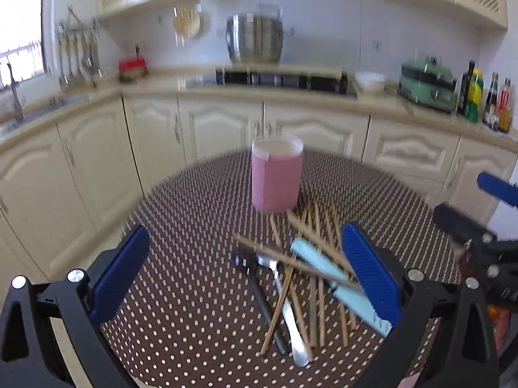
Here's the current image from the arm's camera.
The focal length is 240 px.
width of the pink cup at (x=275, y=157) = 0.076 meters
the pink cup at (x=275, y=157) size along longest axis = 0.125 meters
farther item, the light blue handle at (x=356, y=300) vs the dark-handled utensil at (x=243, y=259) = the dark-handled utensil
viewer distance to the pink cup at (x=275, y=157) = 0.330 meters
